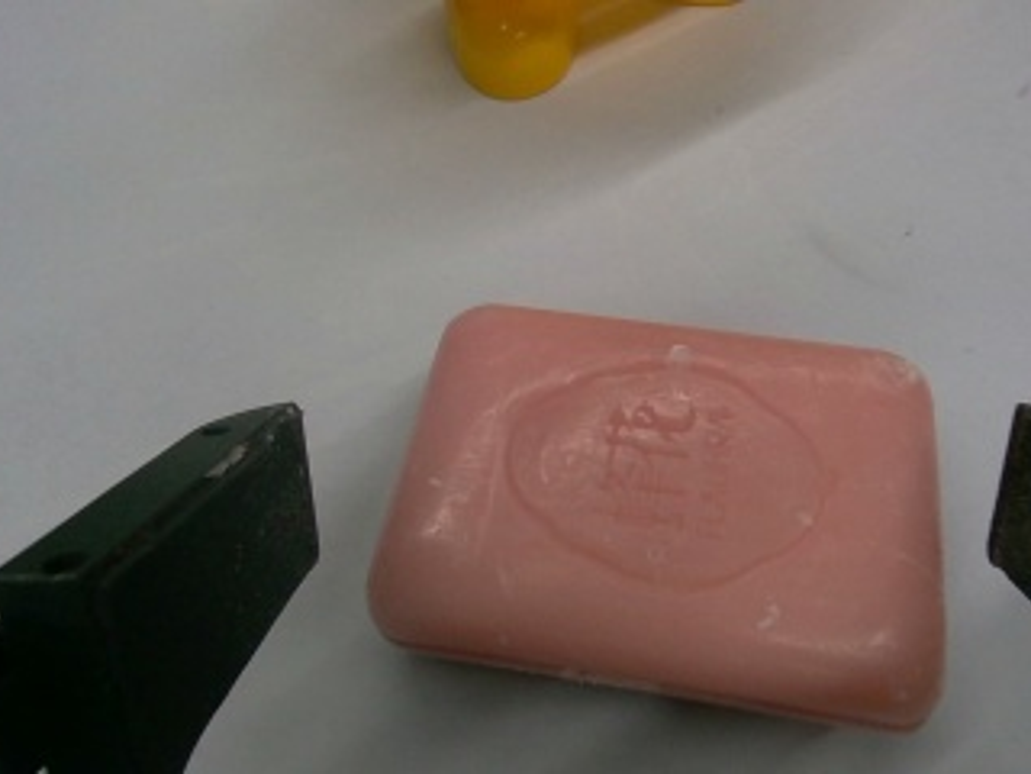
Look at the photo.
Determine whether the pink soap bar at 662,530 is wider than 0.07 m.
Answer: no
I'd like the real length of the pink soap bar at 662,530, please.
Answer: 0.076 m
